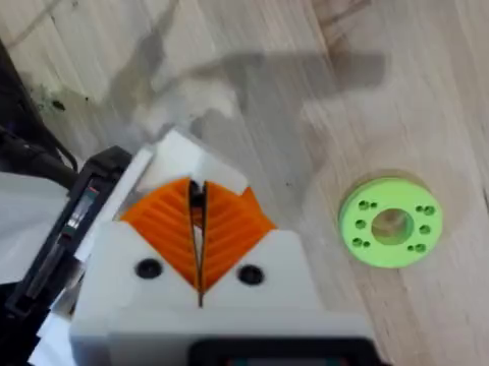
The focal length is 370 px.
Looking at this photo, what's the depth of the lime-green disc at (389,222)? 36.8 centimetres
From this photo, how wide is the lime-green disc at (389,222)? 9.1 centimetres
